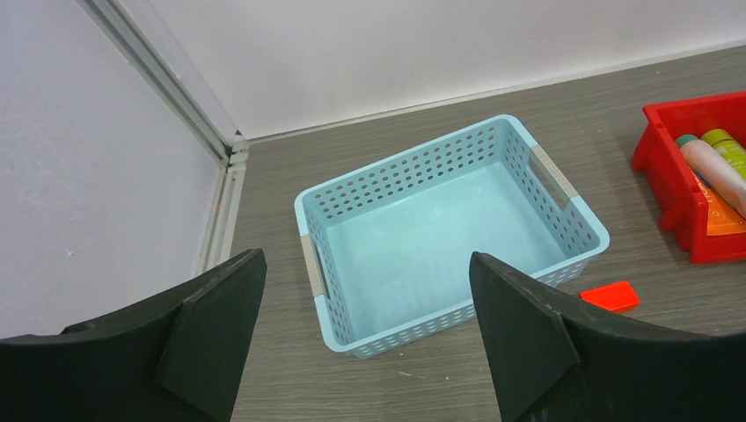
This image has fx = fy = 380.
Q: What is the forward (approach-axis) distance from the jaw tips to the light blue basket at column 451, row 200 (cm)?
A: Roughly 26.4 cm
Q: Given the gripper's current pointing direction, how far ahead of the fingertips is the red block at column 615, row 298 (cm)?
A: Roughly 9.8 cm
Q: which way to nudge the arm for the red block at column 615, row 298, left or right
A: Right
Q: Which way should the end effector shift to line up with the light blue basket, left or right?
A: Right
